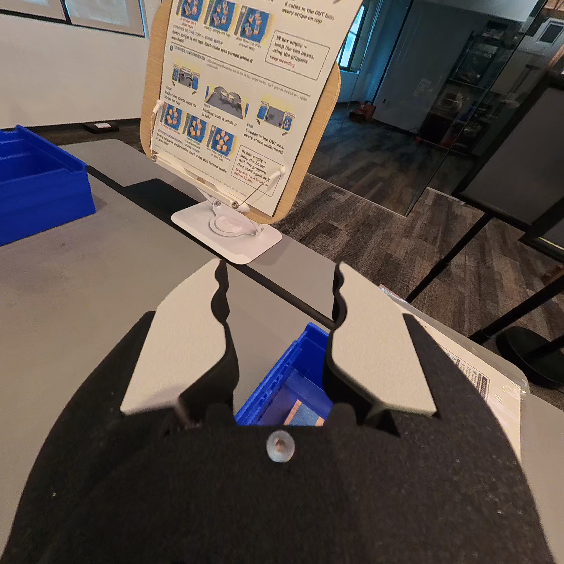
Measured from the camera, the spot at (45, 427) is 25.6 cm away.
The distance from the camera to the spot at (92, 272) is 40.1 cm.
The spot at (416, 225) has a depth from the camera of 244.0 cm.
The distance between the camera and the spot at (200, 41) comes out to 34.8 cm.
The distance between the camera and the spot at (193, 80) comes out to 37.0 cm.
Measured from the camera, the spot at (458, 0) is 408.3 cm away.
The estimated depth of the spot at (431, 397) from the camera is 6.2 cm.
